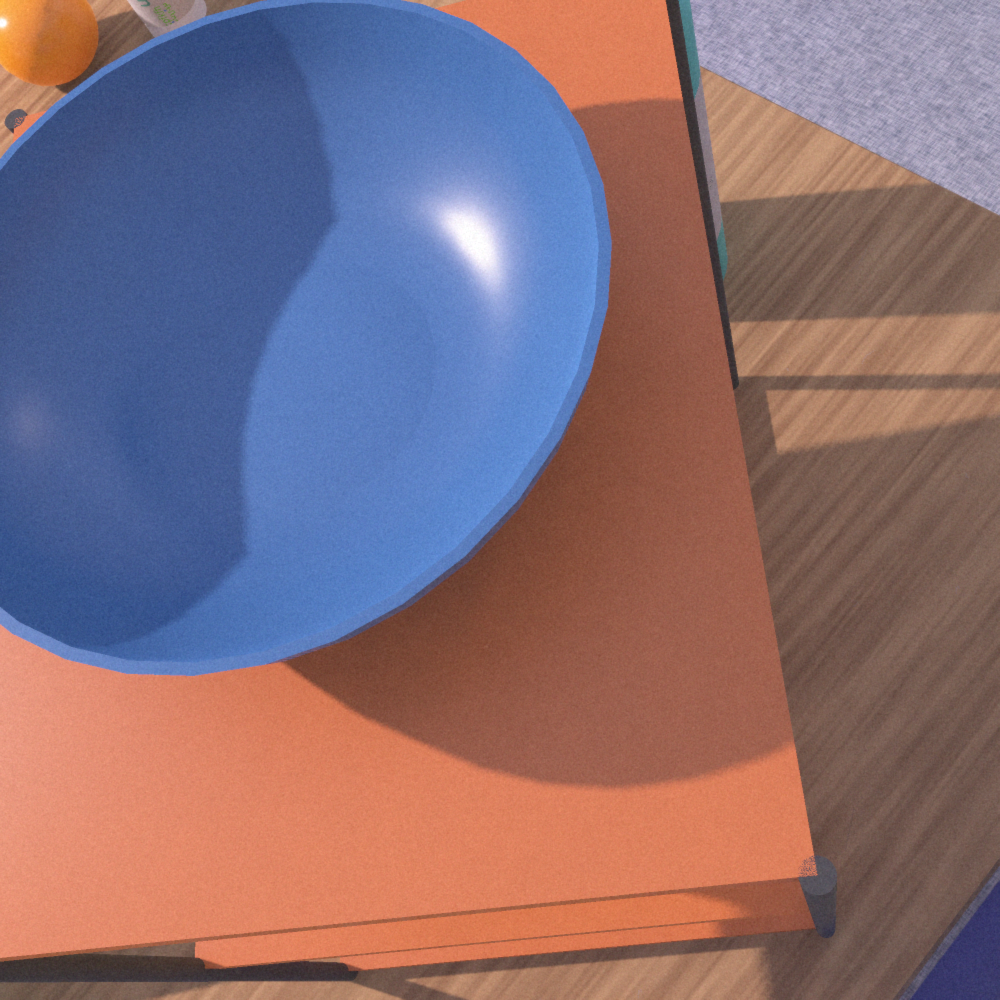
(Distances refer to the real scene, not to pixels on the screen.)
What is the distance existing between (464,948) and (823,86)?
1576 millimetres

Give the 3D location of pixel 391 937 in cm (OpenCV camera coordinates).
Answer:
(-3.8, 15.3, 41.6)

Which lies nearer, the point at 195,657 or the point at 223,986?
the point at 195,657

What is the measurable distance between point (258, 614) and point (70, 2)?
2.156 feet

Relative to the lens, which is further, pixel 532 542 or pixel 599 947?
pixel 599 947

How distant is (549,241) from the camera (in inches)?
12.03

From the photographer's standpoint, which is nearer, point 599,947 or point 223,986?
point 599,947

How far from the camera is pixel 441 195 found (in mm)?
335

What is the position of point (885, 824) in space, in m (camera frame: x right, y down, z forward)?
(0.172, 0.145, 0.531)

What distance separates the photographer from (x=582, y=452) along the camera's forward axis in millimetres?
308

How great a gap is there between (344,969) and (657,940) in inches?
5.72

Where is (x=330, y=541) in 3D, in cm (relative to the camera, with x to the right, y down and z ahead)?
(-4.4, 1.1, 31.2)

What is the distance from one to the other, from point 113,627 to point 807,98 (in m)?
1.721

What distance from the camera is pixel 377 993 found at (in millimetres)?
560

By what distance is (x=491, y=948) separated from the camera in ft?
1.780

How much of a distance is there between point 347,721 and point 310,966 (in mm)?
267

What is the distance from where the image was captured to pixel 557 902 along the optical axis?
0.272 meters

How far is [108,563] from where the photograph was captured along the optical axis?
0.312 meters

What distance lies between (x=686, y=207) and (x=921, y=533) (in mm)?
305

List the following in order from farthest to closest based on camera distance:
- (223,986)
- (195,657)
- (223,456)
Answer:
(223,986) → (223,456) → (195,657)

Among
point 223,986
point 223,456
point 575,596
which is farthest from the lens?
point 223,986

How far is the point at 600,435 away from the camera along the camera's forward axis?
12.16 inches

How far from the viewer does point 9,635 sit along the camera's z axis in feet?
1.091
